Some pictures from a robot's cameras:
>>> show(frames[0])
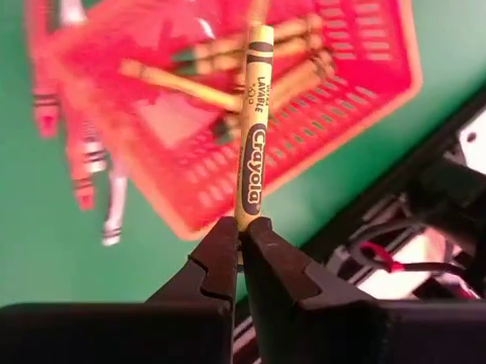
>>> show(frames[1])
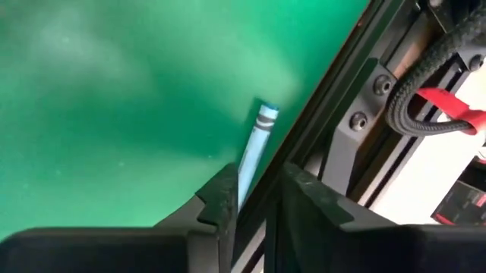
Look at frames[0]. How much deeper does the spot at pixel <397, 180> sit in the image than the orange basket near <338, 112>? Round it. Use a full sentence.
The additional distance from the camera to the spot at pixel <397, 180>, beyond the orange basket near <338, 112>, is 9 cm.
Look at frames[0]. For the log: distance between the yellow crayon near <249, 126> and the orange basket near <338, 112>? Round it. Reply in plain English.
Straight-line distance, the yellow crayon near <249, 126> to the orange basket near <338, 112>: 11 cm.
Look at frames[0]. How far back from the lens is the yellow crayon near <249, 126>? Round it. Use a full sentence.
The distance from the camera to the yellow crayon near <249, 126> is 11 cm.
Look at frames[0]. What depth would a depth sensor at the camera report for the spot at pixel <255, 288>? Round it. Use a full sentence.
The z-distance from the camera to the spot at pixel <255, 288> is 9 cm.
